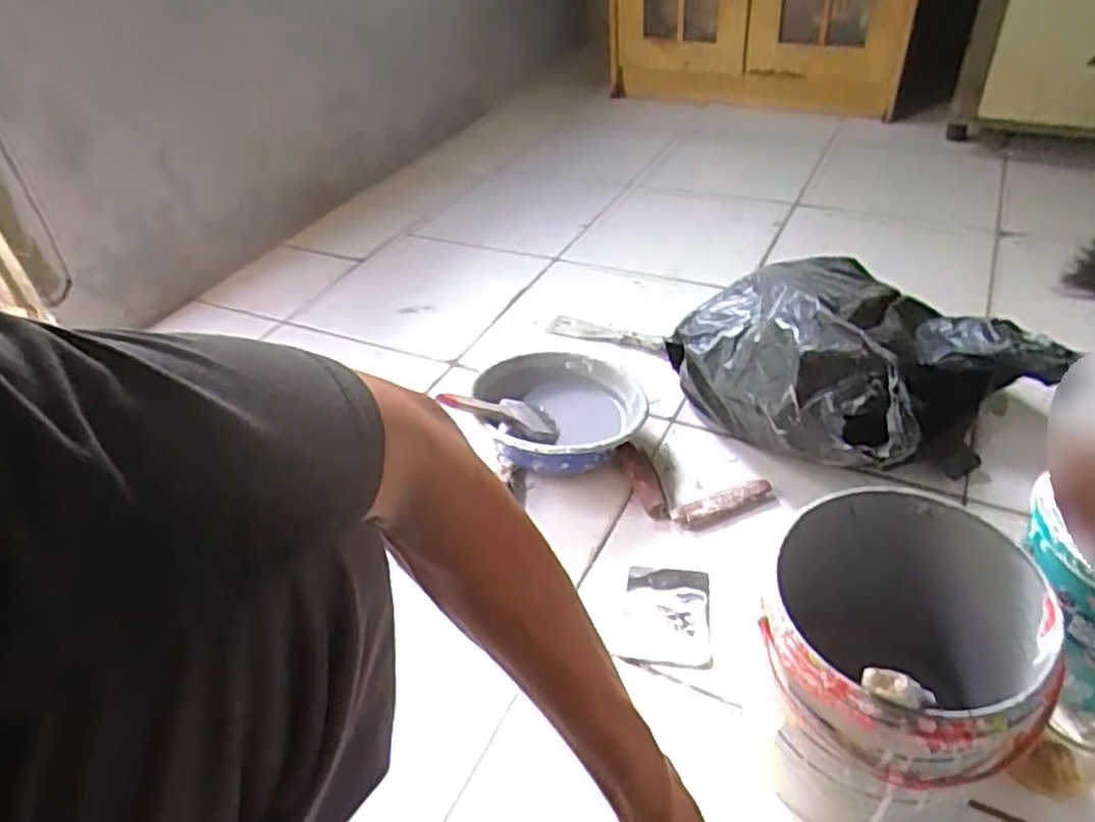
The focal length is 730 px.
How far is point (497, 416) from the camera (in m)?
0.818
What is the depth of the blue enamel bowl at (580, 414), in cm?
85.8
